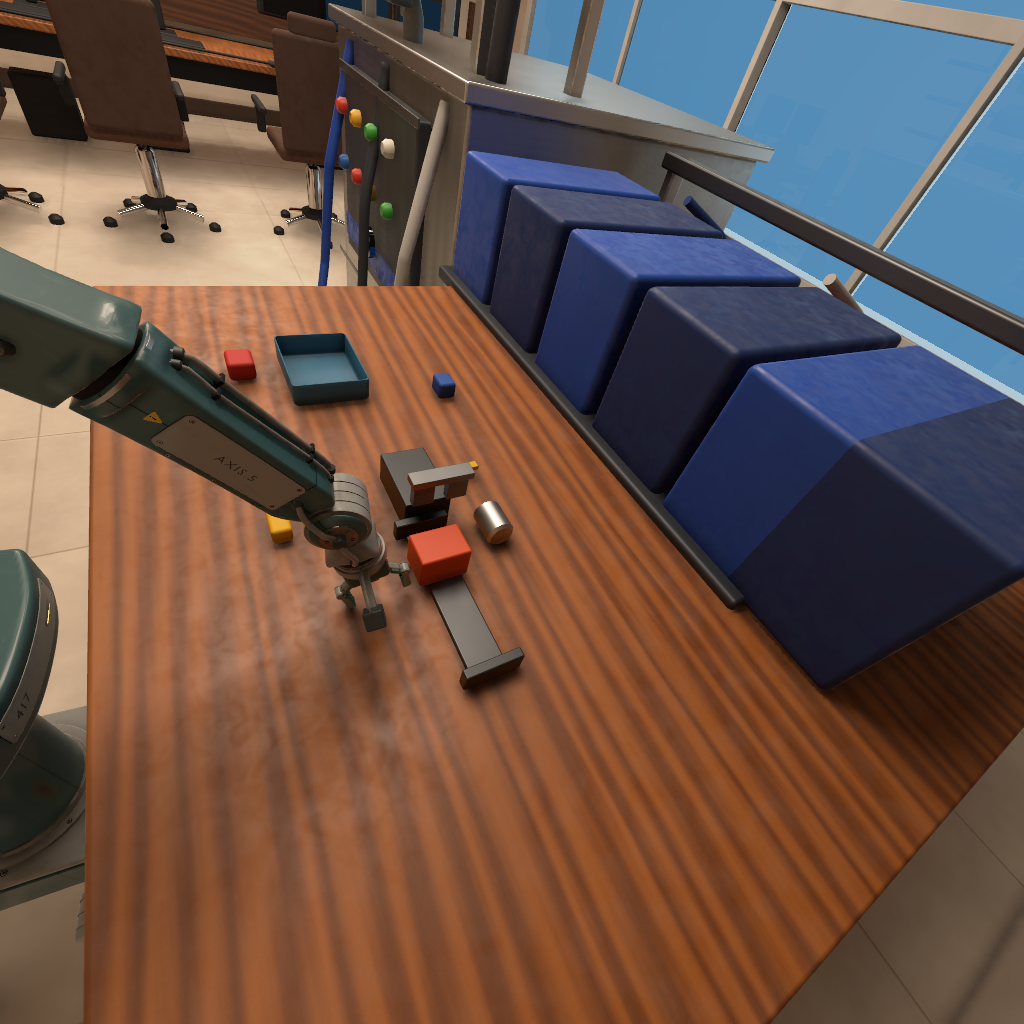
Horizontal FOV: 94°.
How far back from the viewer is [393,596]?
710 millimetres

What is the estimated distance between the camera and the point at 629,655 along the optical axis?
0.73 m

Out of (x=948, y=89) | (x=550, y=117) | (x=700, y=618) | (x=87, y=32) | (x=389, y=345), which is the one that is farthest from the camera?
(x=948, y=89)

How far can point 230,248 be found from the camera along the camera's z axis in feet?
10.22

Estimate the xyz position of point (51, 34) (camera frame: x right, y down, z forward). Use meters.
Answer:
(-2.855, -2.960, 2.944)

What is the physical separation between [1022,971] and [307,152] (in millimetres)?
4691

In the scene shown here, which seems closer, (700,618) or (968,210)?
(700,618)

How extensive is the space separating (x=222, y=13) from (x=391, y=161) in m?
4.88

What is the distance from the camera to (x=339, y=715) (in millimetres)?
584

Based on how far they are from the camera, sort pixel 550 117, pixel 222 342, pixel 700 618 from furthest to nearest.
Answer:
1. pixel 550 117
2. pixel 222 342
3. pixel 700 618

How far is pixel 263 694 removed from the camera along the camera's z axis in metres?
0.58

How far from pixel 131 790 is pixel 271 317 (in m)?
1.02

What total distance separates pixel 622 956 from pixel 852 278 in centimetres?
378.5

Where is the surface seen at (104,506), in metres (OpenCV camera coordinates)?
(-0.608, -0.008, 0.708)

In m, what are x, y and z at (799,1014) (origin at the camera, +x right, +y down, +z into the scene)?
(0.684, 1.195, 1.130)

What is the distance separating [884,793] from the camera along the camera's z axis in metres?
0.67

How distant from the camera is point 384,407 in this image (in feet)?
3.31

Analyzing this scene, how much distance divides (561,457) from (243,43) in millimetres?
5114

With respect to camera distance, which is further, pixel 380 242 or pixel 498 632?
pixel 380 242

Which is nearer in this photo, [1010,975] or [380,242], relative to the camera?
[1010,975]

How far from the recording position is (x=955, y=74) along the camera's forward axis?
2468mm

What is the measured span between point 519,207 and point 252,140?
5.37m

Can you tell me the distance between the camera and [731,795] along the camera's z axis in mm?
620
